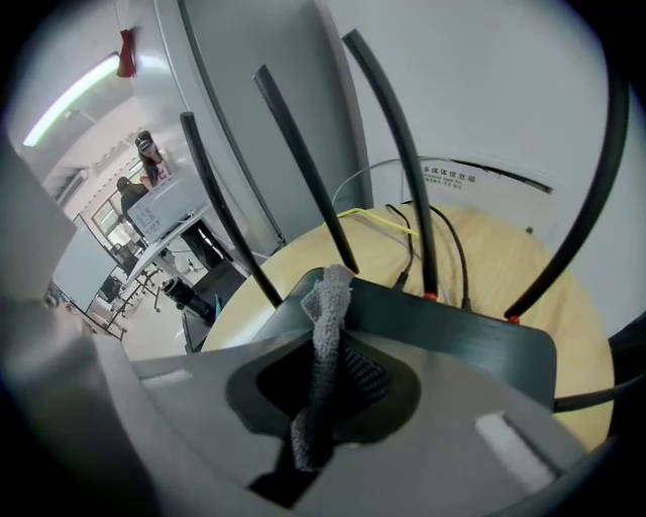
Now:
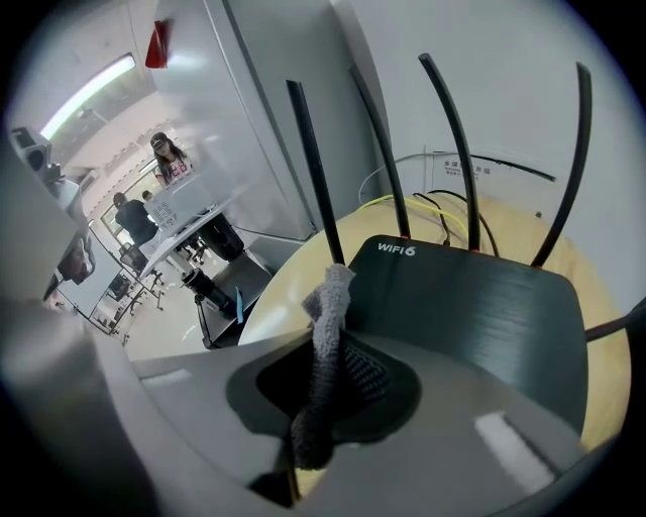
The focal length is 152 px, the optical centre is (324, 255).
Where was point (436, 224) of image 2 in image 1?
[402, 245]
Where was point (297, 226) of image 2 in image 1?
[260, 241]
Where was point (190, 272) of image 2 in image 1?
[170, 281]
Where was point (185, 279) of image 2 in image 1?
[165, 288]
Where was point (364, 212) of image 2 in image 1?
hidden
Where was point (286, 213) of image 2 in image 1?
[247, 229]
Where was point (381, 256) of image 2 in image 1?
hidden
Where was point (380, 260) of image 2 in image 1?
hidden
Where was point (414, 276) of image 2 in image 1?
hidden
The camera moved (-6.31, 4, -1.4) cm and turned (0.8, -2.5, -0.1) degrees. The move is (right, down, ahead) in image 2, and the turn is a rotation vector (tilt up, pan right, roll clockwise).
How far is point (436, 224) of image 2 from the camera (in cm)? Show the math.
In image 1: (402, 245)
Lens distortion: too large to triangulate
Estimated depth ≈ 22.0 cm
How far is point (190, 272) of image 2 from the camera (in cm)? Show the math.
In image 1: (170, 281)
Lens distortion: too large to triangulate
Estimated depth ≈ 46.2 cm
